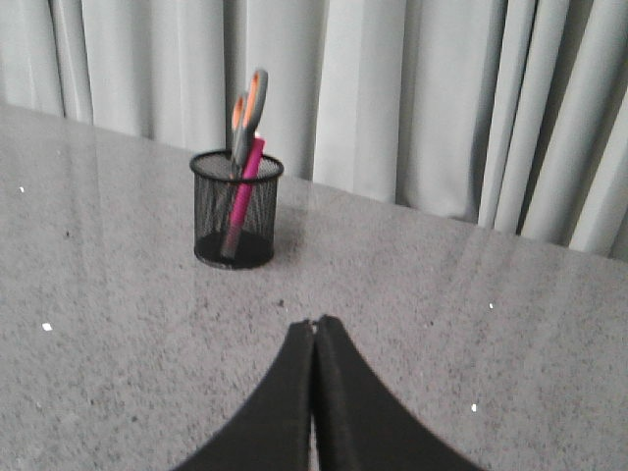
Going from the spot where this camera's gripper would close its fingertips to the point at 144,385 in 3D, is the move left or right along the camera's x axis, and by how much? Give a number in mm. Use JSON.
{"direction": "left", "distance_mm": 117}

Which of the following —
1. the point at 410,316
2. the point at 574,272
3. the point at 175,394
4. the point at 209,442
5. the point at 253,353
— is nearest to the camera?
the point at 209,442

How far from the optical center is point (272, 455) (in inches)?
2.49

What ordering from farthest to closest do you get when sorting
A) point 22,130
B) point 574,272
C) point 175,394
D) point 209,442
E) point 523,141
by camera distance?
point 22,130
point 523,141
point 574,272
point 175,394
point 209,442

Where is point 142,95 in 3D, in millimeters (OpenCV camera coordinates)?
(-292, -216, 806)

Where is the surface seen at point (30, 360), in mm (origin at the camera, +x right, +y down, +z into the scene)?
(-198, 93, 335)

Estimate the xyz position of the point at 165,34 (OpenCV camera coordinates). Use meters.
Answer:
(-0.237, -0.295, 0.751)

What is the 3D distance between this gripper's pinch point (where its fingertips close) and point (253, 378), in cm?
24.1

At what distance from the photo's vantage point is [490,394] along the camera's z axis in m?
0.352

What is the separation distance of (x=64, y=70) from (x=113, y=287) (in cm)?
60.8

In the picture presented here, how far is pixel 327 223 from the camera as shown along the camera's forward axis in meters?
0.589

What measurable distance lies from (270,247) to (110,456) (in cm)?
25.1

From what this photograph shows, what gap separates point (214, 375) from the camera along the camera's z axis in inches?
13.40

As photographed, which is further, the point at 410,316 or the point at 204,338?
the point at 410,316

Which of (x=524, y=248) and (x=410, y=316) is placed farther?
(x=524, y=248)

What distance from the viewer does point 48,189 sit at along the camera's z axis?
0.591 m

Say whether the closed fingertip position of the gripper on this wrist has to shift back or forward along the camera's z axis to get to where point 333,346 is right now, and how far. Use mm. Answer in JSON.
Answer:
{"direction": "back", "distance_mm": 21}

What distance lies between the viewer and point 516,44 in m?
0.561

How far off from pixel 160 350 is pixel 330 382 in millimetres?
303

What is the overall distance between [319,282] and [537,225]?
13.15 inches

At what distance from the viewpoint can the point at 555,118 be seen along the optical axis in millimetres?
590

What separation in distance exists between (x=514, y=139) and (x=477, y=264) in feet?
0.587

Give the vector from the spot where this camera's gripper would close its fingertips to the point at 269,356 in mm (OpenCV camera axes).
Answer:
(-37, 67, 246)

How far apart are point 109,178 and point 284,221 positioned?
251 millimetres

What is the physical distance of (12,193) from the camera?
0.568 meters

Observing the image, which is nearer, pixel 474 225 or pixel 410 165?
pixel 474 225

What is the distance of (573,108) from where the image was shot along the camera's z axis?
1.868 feet
